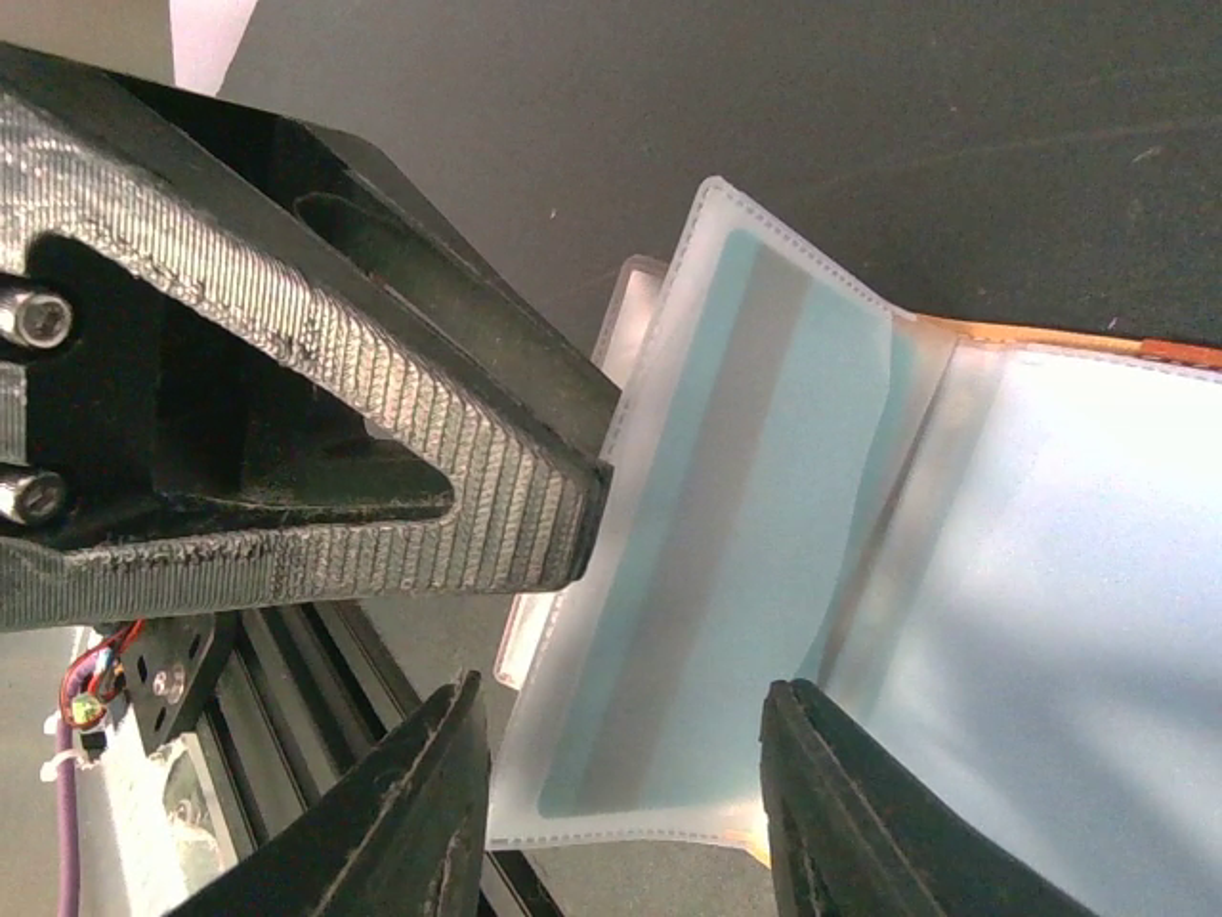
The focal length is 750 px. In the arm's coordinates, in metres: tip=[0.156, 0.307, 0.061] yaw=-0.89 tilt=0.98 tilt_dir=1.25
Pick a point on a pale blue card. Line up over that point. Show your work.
Pale blue card: at (745, 514)
Going straight down, the gripper lands at: (811, 719)
Offset right in the image ≈ 0.008 m (measured parallel to the ground, though from here the point appears left of the landing spot)
Offset up in the image ≈ 0.029 m
Image right, in the arm's axes = (cos(yaw), sin(yaw)) = (cos(-0.89), sin(-0.89)) = (0.629, -0.777)
Image up, in the arm's axes = (-sin(yaw), cos(yaw)) = (0.777, 0.629)
Move = offset right × image right + offset up × image up = 0.008 × (0.629, -0.777) + 0.029 × (0.777, 0.629) = (0.028, 0.012) m
Target = tip + move = (0.156, 0.307) + (0.028, 0.012) = (0.184, 0.319) m
Distance to move = √(0.028² + 0.012²) = 0.030 m
Lined up before the move (within 0.02 m)? 0.030 ≥ 0.02, so no
